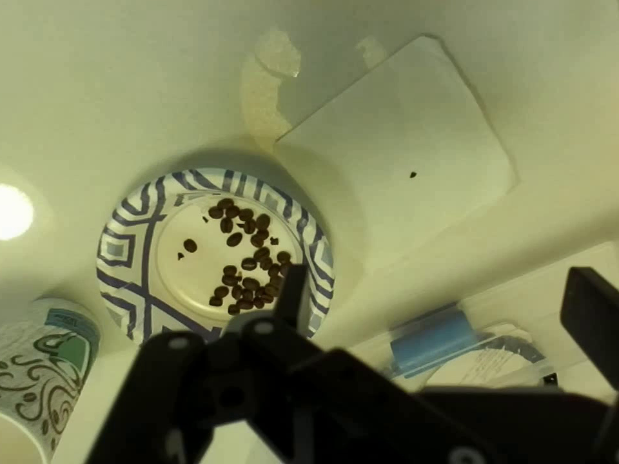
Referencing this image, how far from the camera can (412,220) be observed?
330 mm

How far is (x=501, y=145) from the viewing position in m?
0.31

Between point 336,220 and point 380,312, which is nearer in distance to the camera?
point 336,220

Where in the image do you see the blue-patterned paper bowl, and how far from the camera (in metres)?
(187, 276), 0.347 metres

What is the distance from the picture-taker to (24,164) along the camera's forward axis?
315 millimetres

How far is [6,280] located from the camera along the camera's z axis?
0.35 meters

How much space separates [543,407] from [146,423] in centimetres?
7.4

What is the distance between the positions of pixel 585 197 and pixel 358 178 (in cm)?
16.3

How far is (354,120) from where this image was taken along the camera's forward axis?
0.30 metres

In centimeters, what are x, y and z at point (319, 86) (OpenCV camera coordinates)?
(0.7, -9.0, 29.2)

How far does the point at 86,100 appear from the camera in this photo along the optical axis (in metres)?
0.30

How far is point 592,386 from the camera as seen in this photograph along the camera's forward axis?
396 millimetres

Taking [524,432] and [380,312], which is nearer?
[524,432]

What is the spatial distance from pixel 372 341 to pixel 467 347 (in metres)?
0.07

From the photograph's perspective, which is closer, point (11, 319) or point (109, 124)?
point (109, 124)

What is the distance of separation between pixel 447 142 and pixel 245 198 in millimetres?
138

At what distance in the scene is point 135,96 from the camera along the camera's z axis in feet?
0.97

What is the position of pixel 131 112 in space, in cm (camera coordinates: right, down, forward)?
(-10.9, -7.3, 30.1)
